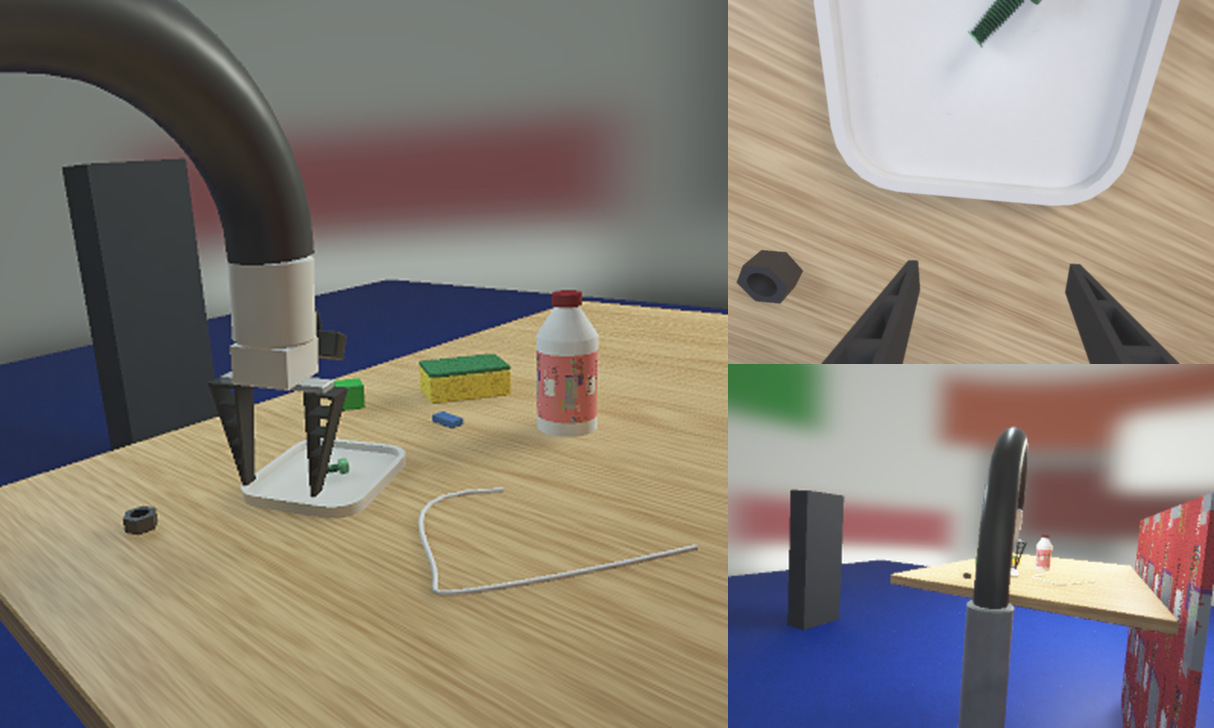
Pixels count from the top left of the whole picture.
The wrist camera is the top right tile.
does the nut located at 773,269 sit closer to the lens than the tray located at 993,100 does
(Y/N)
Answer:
N.
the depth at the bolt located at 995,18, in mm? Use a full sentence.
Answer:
From the viewpoint of this photo, the bolt located at 995,18 is 96 millimeters away.
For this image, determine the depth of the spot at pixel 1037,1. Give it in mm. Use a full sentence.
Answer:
The range from the camera to the spot at pixel 1037,1 is 95 millimeters.
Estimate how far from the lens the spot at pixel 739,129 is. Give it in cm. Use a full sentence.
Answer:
The distance from the camera to the spot at pixel 739,129 is 13 centimeters.
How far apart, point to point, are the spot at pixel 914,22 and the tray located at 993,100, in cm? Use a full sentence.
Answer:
Going straight from the spot at pixel 914,22 to the tray located at 993,100 covers 4 centimeters.
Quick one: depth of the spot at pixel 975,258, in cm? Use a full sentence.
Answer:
The spot at pixel 975,258 is at a depth of 15 centimeters.
